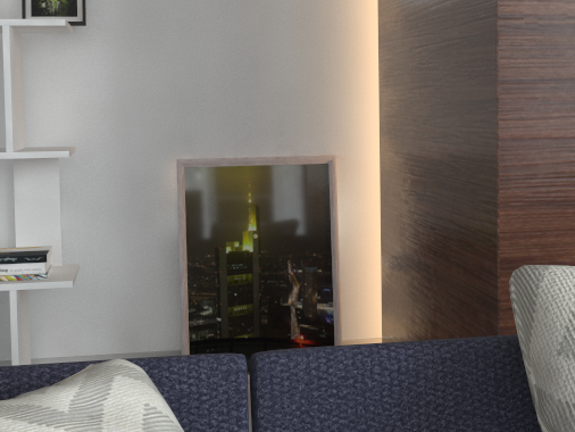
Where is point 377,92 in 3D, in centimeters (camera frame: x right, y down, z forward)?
(29, -40, 319)

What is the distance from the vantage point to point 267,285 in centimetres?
316

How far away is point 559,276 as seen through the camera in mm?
1028

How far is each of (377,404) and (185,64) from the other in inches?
85.6

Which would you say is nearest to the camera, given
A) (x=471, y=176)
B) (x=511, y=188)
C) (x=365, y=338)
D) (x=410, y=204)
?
(x=511, y=188)

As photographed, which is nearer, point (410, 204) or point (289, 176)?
point (410, 204)

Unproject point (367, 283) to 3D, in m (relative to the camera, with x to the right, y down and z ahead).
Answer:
(0.26, 0.22, 3.25)

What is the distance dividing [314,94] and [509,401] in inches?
85.2

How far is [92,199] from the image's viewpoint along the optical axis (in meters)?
3.10

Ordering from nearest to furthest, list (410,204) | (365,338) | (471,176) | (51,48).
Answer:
(471,176)
(410,204)
(51,48)
(365,338)

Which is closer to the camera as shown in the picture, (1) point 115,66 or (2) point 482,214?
(2) point 482,214

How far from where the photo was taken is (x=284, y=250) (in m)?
3.17

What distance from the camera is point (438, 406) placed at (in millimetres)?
1073

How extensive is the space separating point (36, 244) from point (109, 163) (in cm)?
32

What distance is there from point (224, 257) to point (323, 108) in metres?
0.56

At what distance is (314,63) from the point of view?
3.15 metres

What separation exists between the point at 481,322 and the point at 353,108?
1155 millimetres

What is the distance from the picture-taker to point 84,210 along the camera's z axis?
310cm

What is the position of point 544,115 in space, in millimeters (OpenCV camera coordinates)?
(537, -209, 2062)

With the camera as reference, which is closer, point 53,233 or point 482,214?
point 482,214

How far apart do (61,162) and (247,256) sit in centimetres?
63

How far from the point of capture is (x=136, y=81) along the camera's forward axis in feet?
10.1

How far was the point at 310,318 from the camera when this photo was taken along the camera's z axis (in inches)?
125
